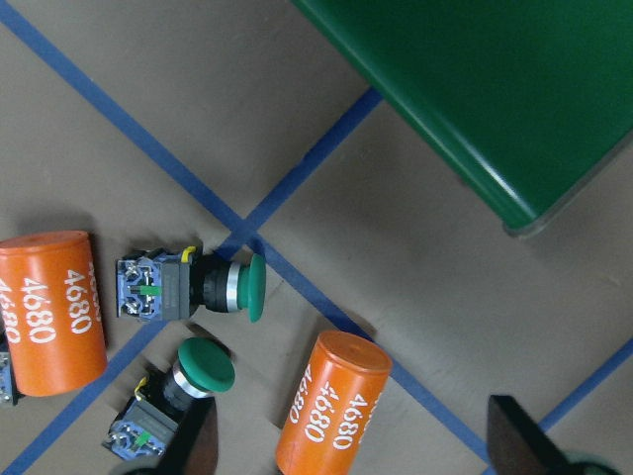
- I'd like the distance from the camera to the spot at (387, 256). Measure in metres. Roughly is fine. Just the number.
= 0.28
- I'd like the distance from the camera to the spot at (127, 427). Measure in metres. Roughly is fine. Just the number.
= 0.26
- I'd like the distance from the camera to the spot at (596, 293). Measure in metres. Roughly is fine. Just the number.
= 0.30
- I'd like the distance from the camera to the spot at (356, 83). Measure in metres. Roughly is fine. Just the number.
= 0.26
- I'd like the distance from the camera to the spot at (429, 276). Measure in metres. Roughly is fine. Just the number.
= 0.29
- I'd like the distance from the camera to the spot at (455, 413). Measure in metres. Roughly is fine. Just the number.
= 0.31
